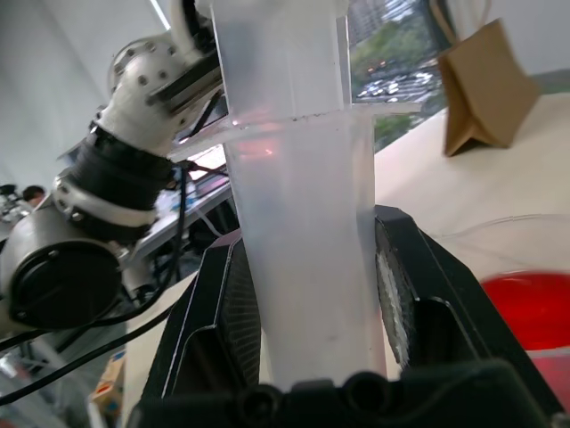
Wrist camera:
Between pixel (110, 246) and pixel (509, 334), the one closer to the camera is pixel (509, 334).
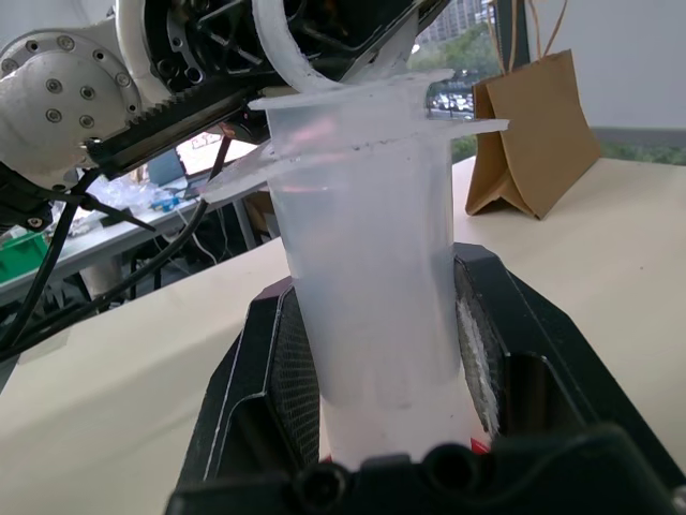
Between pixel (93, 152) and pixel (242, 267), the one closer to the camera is pixel (93, 152).
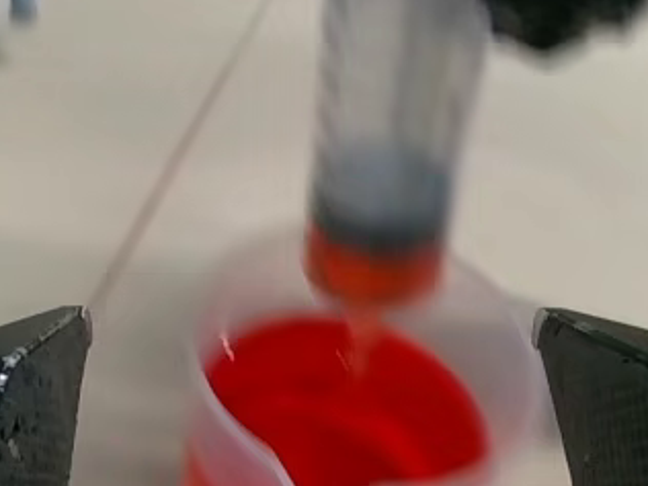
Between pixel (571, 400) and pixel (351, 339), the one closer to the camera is pixel (571, 400).
